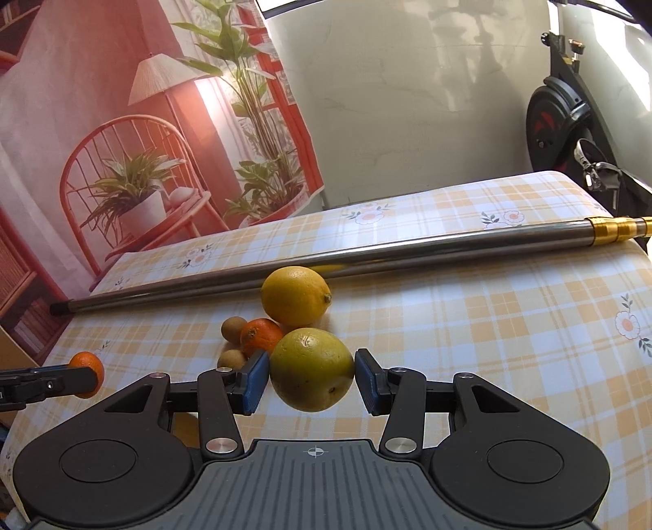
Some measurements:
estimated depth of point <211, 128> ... 81.4 cm
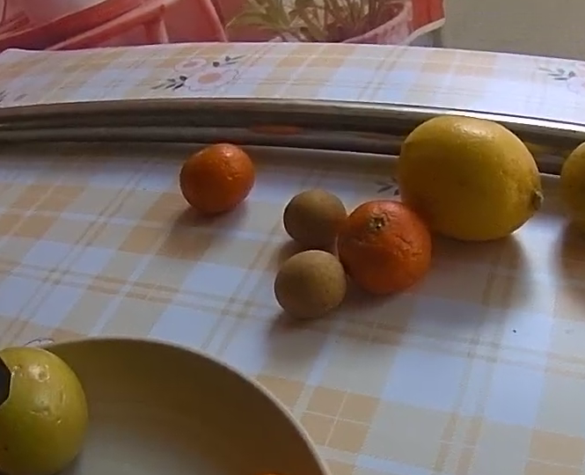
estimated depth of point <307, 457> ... 18.7 cm
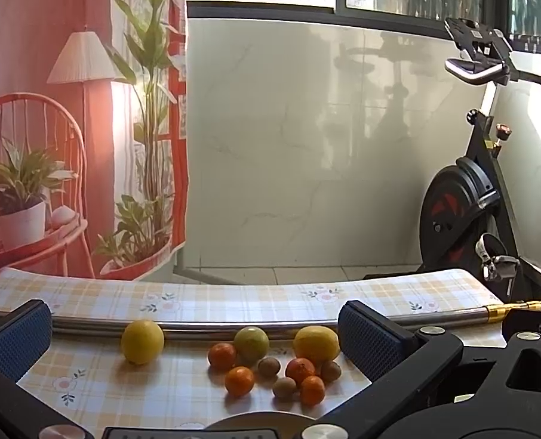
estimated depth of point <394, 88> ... 168.2 cm
